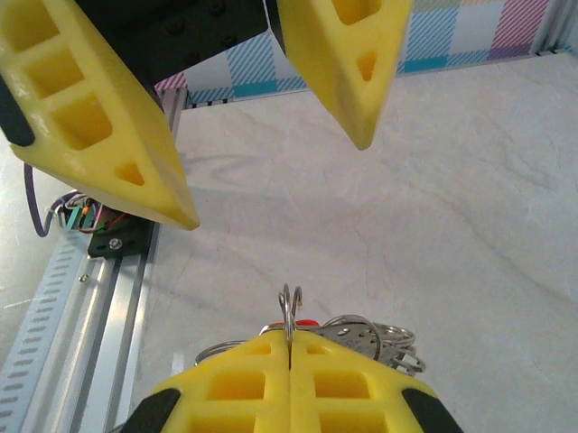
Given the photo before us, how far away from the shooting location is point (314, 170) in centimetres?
47.7

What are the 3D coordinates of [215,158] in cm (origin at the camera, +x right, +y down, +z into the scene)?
(-10.2, -8.7, 52.0)

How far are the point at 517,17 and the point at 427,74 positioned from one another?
233mm

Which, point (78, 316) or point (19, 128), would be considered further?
point (78, 316)

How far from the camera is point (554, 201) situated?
15.67 inches

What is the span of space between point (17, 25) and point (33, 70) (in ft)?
0.03

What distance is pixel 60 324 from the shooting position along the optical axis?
0.35 metres

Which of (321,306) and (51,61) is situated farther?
(321,306)

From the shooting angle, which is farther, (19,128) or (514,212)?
(514,212)

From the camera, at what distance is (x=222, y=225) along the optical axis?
0.42m

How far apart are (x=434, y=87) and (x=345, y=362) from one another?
631 millimetres

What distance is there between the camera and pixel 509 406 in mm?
264

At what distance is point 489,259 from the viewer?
1.164ft

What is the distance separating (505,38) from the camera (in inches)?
27.62

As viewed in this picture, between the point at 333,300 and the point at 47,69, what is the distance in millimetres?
303

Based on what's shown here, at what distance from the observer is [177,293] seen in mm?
364

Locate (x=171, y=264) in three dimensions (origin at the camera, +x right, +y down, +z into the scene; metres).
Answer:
(-0.125, 0.052, 0.391)
